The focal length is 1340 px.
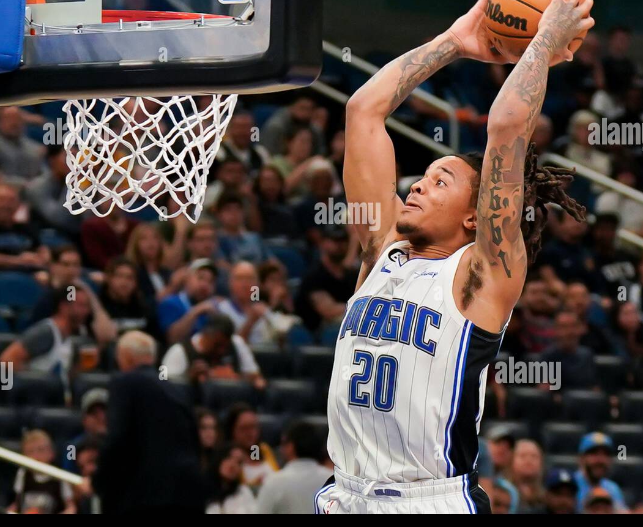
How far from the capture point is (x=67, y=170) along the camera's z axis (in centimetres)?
694

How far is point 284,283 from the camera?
7.17 m

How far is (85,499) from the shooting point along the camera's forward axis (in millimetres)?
5881

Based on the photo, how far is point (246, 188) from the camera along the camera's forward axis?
7543mm

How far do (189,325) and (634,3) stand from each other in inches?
189

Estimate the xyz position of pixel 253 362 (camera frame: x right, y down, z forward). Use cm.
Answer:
(-34, 50, 681)

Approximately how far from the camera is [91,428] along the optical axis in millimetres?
6123

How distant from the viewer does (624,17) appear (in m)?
9.78

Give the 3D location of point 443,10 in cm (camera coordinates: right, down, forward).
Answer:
(86, -177, 940)

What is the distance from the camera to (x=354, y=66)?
8854 millimetres

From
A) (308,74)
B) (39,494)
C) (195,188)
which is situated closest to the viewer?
(308,74)

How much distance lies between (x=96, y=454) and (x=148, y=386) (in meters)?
0.83

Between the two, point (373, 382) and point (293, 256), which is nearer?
point (373, 382)

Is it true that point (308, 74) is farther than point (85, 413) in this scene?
No

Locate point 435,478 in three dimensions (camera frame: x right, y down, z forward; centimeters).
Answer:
(29, 56, 347)

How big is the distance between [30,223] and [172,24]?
12.5ft

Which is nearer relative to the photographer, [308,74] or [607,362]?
[308,74]

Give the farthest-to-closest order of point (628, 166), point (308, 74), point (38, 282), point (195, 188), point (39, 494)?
point (628, 166)
point (38, 282)
point (39, 494)
point (195, 188)
point (308, 74)

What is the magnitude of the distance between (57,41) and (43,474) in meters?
2.80

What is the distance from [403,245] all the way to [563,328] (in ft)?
11.7

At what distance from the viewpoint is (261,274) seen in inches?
279

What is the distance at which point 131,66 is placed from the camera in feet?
11.2
